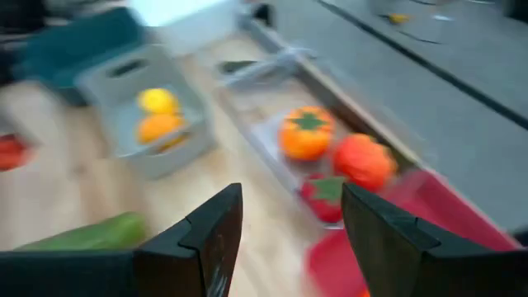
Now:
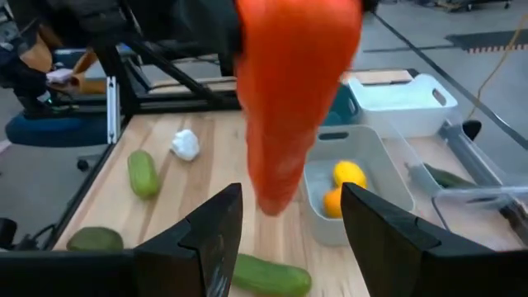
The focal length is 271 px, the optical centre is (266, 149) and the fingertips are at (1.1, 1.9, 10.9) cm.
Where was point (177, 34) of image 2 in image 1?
out of view
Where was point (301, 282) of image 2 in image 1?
[130, 226]
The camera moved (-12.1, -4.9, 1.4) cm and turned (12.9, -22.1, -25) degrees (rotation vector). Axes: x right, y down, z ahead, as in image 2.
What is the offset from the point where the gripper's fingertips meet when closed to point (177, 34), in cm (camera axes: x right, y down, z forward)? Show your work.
Same point in image 1: out of view, so can't triangulate
Depth by eye ≈ 12.9 cm
Right of the camera = (x − centre x) × depth ÷ focal length = (177 − 266) × 12.9 ÷ 271 = -4.2 cm
Down from the camera = (y − centre y) × depth ÷ focal length = (34 − 149) × 12.9 ÷ 271 = -5.5 cm
Offset = (right, down, depth) − fingertips = (-4.2, -5.5, 12.9) − (1.1, 1.9, 10.9) = (-5.3, -7.4, 2.0) cm
Is that point where the fingertips would close? no
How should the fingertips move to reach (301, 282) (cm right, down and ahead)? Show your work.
Same point in image 1: (130, 226)
Lens distortion: small
Corrected for the turn = (130, 226) rotated by (-12.9, 22.1, 25) degrees = (207, 240)
Parallax in x = 207 − 301 = -94 px
Pixels from centre = 207 − 266 = -59 px
Depth = (focal length × move right − pixels from centre × move ahead) ÷ parallax = (271 × (-12.1) − (-59) × 1.4) ÷ (-94) = (-3279.1 − (-82.6)) ÷ (-94) = -3196.5 ÷ (-94) = 34.0 cm
Right of the camera ≈ 4.4 cm
Down from the camera ≈ 16.9 cm
Offset = (right, down, depth) − fingertips = (4.4, 16.9, 34.0) − (1.1, 1.9, 10.9) = (3.3, 15.0, 23.1) cm
Is that point where the fingertips would close? no
